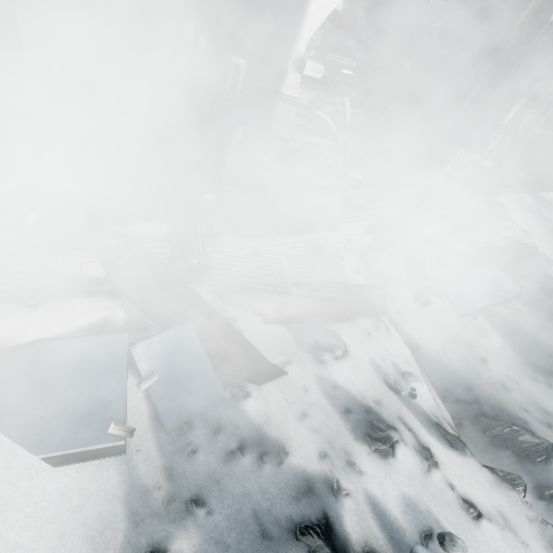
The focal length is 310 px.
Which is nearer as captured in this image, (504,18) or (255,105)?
(255,105)

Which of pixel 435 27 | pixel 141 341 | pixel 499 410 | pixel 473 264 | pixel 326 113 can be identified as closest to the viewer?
pixel 141 341

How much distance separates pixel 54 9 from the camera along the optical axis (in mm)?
1764

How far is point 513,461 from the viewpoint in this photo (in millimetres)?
2620

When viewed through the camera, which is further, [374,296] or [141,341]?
[374,296]

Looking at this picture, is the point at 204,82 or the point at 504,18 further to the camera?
the point at 504,18

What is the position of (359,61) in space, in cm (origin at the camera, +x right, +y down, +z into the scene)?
(298, -776, 1106)

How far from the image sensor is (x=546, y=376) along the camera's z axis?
11.3 feet

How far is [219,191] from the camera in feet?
9.06

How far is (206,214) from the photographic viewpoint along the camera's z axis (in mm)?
2563

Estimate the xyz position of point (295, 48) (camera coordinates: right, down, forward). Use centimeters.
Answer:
(12, -153, 204)

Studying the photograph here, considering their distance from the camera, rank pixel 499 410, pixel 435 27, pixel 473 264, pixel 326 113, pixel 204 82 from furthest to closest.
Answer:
pixel 435 27 → pixel 326 113 → pixel 473 264 → pixel 499 410 → pixel 204 82

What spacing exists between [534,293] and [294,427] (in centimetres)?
410

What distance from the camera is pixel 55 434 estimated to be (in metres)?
1.60

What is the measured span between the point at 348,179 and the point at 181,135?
8.87 ft

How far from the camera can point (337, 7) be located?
2.06 m

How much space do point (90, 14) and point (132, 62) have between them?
32 centimetres

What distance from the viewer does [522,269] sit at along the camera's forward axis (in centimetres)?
464

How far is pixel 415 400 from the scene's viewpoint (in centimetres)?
242

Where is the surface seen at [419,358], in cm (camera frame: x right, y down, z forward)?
(141, 81, 313)

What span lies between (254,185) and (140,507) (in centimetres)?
286

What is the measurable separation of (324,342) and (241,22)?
2253mm

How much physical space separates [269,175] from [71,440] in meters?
2.92
